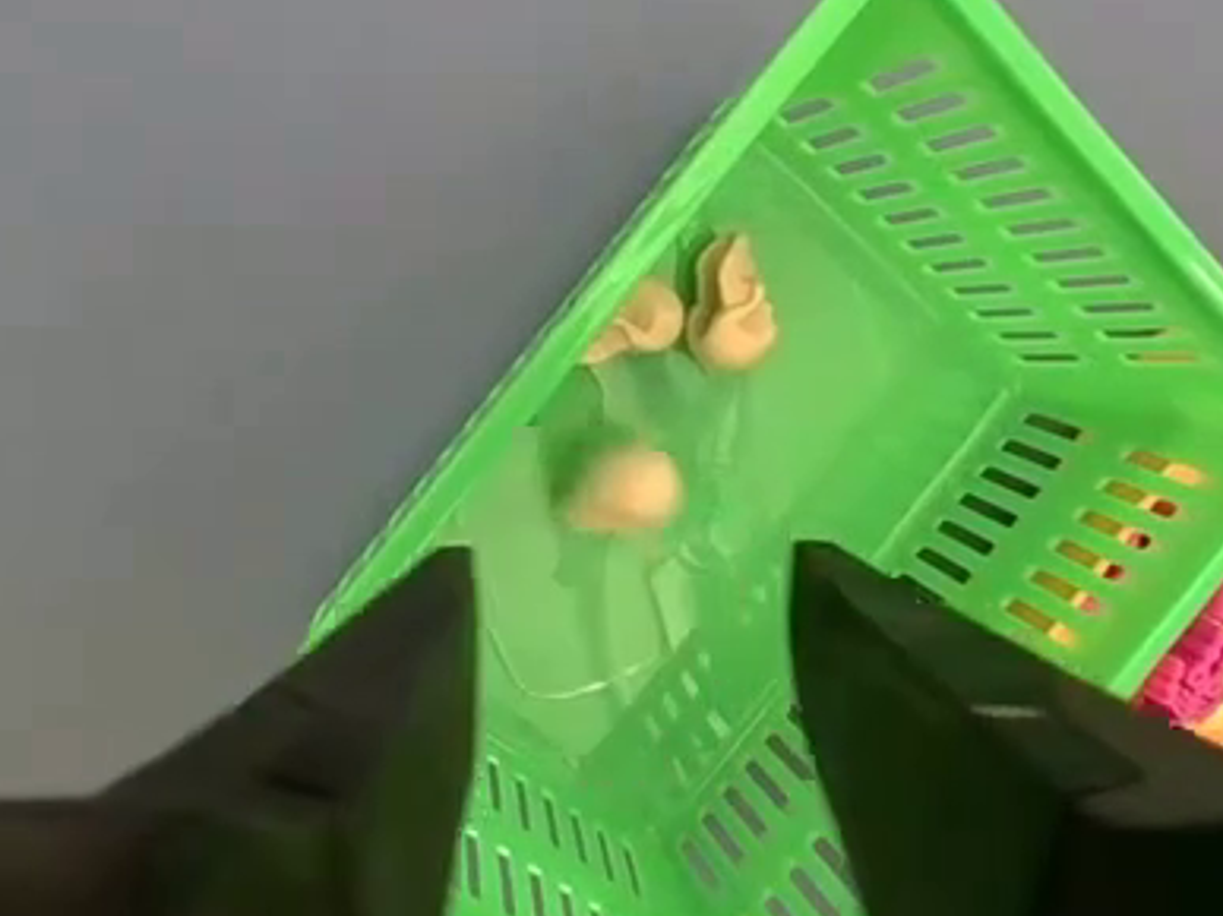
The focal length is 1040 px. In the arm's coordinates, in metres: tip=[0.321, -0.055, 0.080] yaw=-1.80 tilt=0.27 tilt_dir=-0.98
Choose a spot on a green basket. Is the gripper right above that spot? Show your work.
Green basket: pixel (1031, 409)
Going straight down, the gripper lands at: (505, 467)
Gap right in the picture ~ 0.106 m
Gap up in the picture ~ 0.008 m
Picture right, in the arm's axes = (cos(yaw), sin(yaw)) = (cos(-1.80), sin(-1.80)) = (-0.227, -0.974)
Picture up, in the arm's axes = (-sin(yaw), cos(yaw)) = (0.974, -0.227)
Move = gap right * picture right + gap up * picture up = 0.106 * (-0.227, -0.974) + 0.008 * (0.974, -0.227) = (-0.016, -0.105) m
Goal = tip + move = (0.321, -0.055) + (-0.016, -0.105) = (0.305, -0.160) m
Length of the move = sqrt((-0.016)**2 + (-0.105)**2) = 0.106 m
Lined up (within 0.02 m)? 0.106 >= 0.02, so no
